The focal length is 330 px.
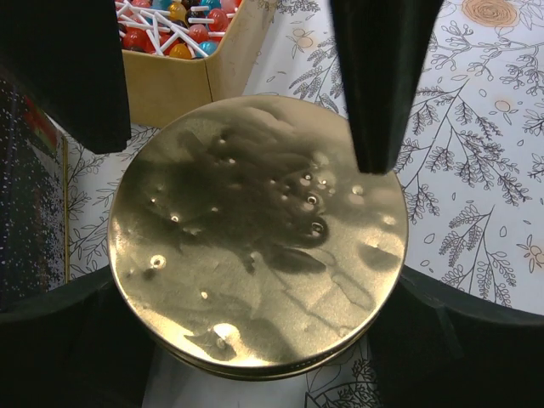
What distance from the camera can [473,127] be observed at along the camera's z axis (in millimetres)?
190

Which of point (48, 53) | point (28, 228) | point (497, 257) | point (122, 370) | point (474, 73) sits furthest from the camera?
point (474, 73)

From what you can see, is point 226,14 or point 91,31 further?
point 226,14

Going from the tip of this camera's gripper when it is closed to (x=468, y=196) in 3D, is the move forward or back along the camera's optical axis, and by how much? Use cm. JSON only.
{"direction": "forward", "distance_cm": 1.9}

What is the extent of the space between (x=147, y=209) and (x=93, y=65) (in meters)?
0.041

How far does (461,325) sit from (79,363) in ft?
0.275

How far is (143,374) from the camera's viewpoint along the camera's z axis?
0.114 m

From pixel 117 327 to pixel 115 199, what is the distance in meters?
0.037

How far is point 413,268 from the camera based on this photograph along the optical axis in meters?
0.151

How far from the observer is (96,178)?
0.174 metres

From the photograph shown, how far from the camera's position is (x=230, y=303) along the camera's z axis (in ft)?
0.260

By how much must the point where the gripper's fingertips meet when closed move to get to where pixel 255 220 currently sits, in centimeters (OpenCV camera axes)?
(-0.1, -1.4, -6.1)

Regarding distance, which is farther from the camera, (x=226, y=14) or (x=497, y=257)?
(x=226, y=14)

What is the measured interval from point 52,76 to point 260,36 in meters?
0.163

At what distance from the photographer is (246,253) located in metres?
0.085

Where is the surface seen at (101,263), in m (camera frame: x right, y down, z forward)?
(-0.075, 0.026, 0.153)

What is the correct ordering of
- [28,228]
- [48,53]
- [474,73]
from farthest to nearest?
[474,73] > [28,228] > [48,53]

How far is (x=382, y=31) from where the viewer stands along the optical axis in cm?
3.8

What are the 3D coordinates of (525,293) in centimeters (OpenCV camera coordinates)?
(11.5, 3.8, 14.6)

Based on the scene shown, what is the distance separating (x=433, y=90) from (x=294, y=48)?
9.3 cm

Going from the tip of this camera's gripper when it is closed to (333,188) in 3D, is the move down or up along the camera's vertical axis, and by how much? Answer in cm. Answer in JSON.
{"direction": "up", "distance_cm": 2.3}

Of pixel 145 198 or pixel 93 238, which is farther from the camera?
pixel 93 238

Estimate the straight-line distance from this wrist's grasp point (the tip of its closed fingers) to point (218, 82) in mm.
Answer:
80

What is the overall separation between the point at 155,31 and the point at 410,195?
0.558 ft

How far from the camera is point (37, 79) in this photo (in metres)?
0.077

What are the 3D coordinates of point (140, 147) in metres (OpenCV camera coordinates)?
(-0.069, -0.033, 0.183)

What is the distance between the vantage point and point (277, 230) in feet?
0.285
